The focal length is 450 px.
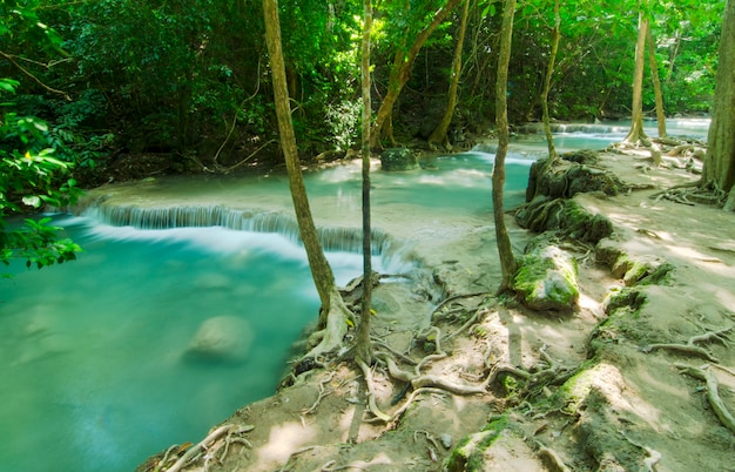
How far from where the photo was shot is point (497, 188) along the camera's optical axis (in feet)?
15.5

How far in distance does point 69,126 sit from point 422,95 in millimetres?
14392

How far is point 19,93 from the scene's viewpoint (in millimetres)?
11625

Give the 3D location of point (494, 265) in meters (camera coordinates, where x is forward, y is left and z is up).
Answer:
(6.59, -1.85, -0.44)

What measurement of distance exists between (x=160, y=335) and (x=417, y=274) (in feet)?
12.6

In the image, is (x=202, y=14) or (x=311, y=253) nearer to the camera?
(x=311, y=253)

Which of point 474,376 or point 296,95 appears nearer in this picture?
point 474,376

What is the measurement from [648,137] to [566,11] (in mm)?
5842

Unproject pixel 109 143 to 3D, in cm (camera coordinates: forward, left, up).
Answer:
(1355, 771, 276)

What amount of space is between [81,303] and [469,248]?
648cm

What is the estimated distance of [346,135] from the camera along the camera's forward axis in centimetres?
1467

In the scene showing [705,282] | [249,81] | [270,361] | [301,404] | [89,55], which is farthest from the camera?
[249,81]

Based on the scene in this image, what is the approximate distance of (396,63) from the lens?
14797 millimetres

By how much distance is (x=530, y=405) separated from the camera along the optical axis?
3053 millimetres

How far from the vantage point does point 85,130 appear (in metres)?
11.7

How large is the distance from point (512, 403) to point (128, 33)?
430 inches

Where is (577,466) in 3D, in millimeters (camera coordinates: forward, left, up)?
(2350, -1087, -1197)

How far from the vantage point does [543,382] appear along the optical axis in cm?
338

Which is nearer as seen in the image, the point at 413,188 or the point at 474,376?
the point at 474,376

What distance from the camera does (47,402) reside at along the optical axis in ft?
17.1

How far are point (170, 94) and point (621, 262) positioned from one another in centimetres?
1156

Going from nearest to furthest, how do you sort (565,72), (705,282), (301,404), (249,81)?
(301,404), (705,282), (249,81), (565,72)

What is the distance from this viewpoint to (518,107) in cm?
2366
